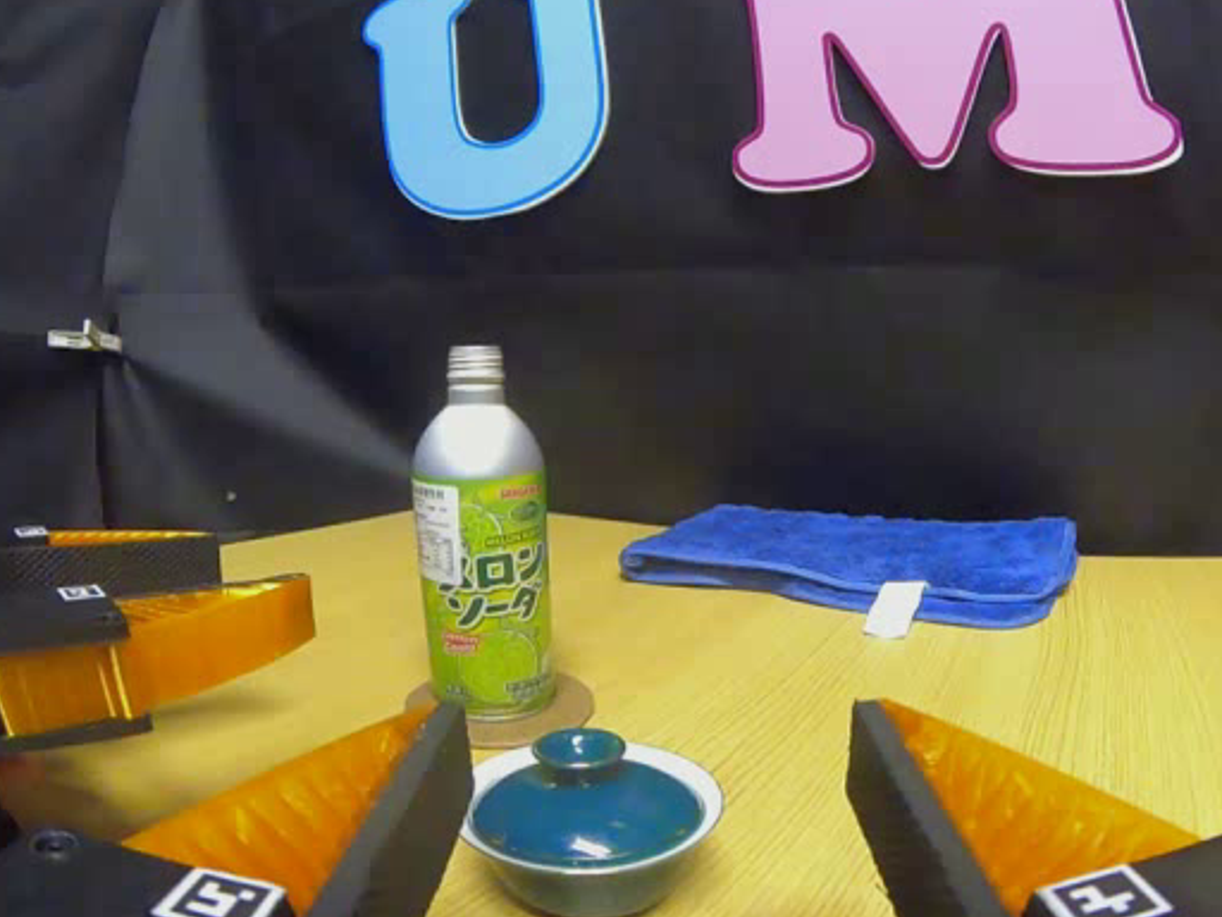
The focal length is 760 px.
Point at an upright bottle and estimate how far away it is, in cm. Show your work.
Position in the image: (483, 538)
Endpoints: (415, 538), (548, 532)
Apparent size = sqrt((548 - 415)^2 + (538 - 532)^2) = 133 px
Physical size ≈ 6.5 cm
Distance from the camera = focal length * physical size / apparent size = 760 * 6.5 / 133 = 37.1 cm
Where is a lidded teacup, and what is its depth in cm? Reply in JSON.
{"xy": [590, 822], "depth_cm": 18.5}
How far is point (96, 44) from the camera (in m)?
0.859
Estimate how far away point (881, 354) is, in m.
0.656
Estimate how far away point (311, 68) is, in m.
0.934
